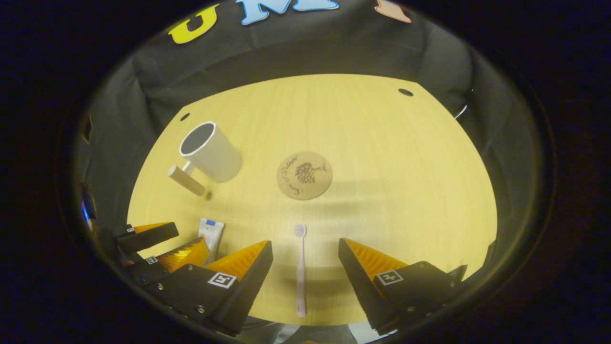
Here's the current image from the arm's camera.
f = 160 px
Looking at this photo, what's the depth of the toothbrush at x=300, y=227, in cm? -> 22.1
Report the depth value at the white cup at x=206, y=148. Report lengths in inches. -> 7.5
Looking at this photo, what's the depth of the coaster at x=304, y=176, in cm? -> 25.4
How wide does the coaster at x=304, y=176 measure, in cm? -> 9.2
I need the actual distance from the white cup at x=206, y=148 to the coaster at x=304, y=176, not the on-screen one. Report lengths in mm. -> 160
